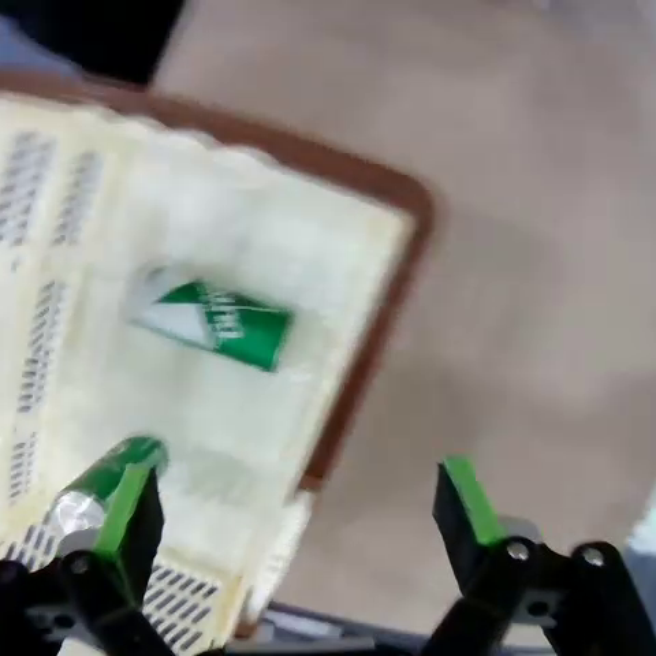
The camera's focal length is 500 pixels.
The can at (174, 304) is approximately 1.9 inches in width.
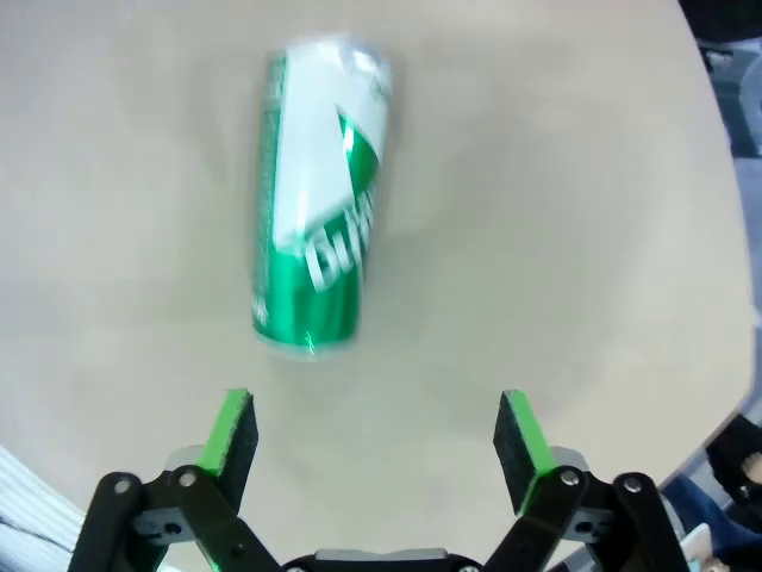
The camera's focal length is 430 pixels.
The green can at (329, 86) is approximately 1.8 inches in width.
